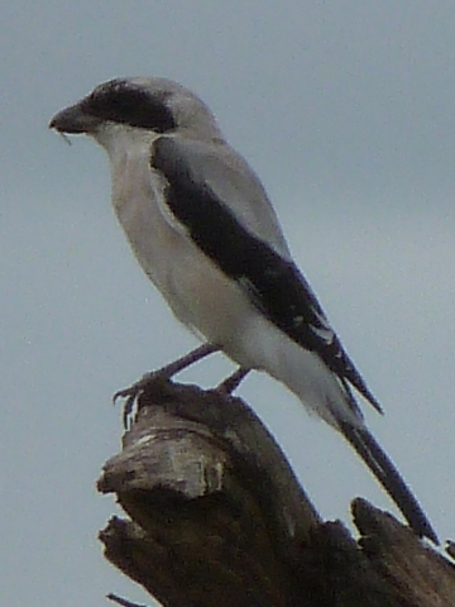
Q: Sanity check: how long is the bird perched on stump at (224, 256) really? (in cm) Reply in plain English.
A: The object referred to as the bird perched on stump at (224, 256) is roughly 19.2 cm long.
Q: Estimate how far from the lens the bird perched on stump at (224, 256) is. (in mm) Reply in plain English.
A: Along the camera's viewing axis, the bird perched on stump at (224, 256) is 597 mm out.
